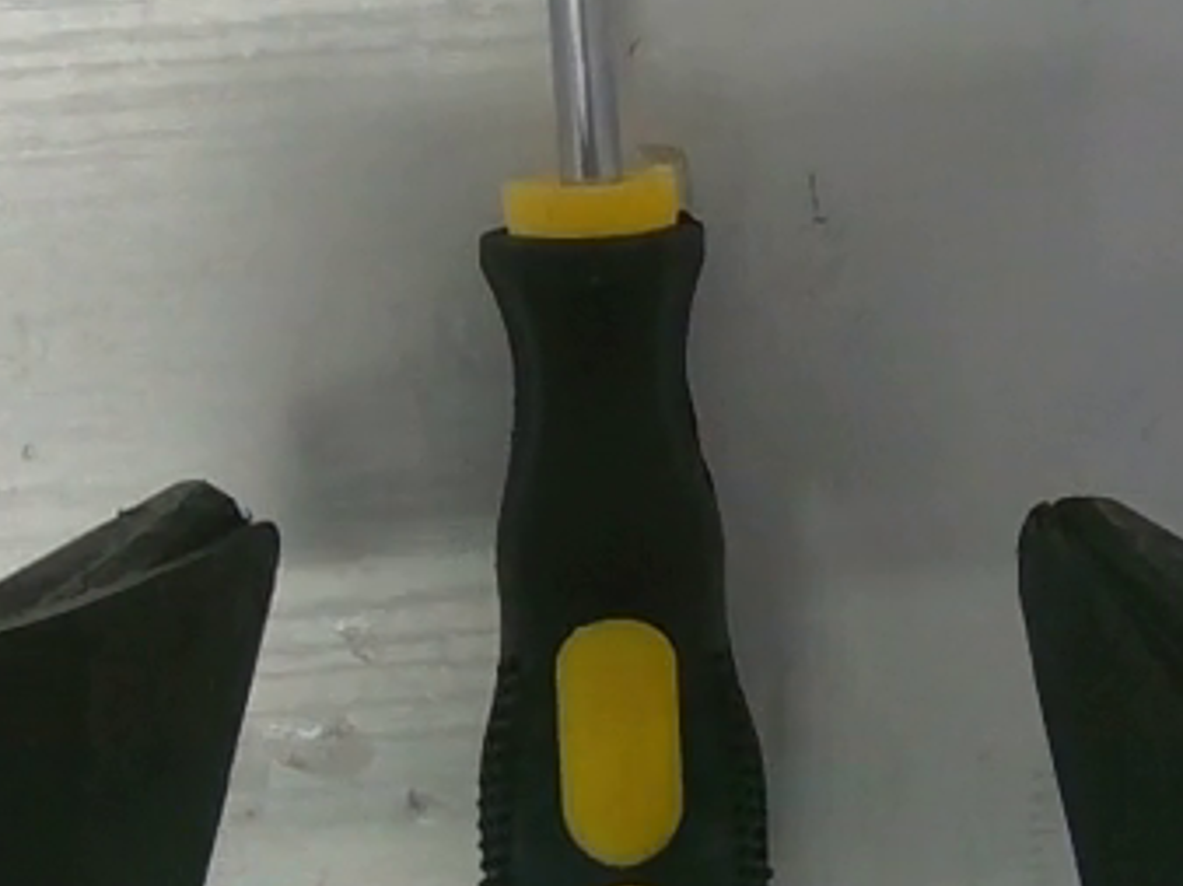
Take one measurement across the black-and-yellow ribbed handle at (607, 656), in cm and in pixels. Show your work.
Real span ≈ 2.2 cm
Opposite edges: (500, 662), (731, 650)
Span in pixels = √((731 − 500)² + (662 − 650)²) = 231 px
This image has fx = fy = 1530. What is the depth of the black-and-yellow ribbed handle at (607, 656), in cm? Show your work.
Distance from the camera = focal length × real span / span in pixels = 1530 × 2.2 / 231 = 14.6 cm
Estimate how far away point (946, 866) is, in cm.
17.9
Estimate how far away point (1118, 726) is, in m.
0.12
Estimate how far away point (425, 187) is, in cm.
15.4
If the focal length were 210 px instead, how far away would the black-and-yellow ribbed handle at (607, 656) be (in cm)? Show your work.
Distance from the camera = focal length × real span / span in pixels = 210 × 2.2 / 231 = 2.0 cm
